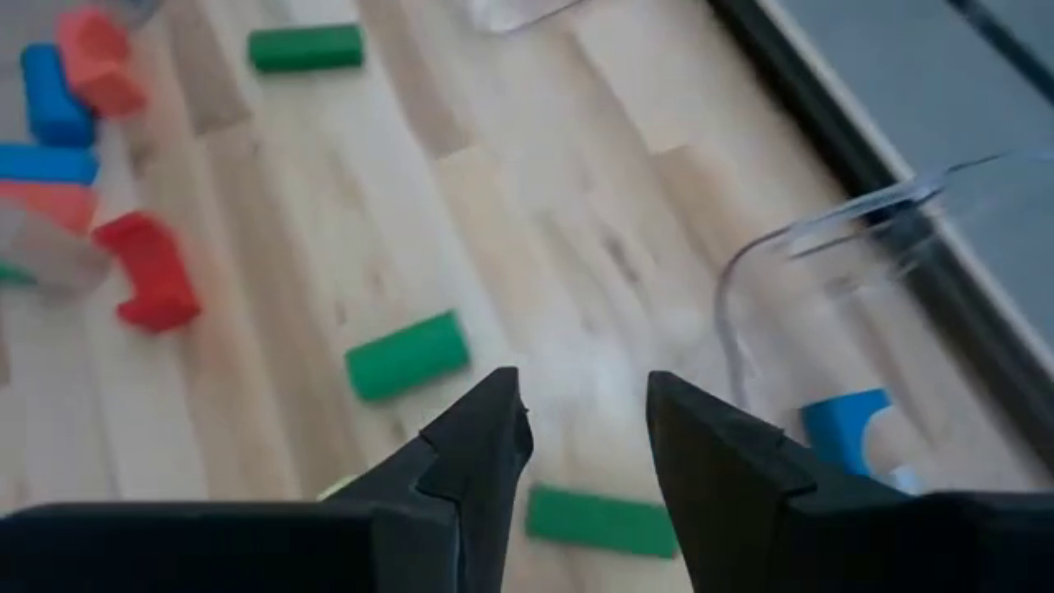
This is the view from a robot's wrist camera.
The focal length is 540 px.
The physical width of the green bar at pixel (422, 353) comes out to 2.8 cm.
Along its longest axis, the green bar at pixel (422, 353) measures 5.9 cm.
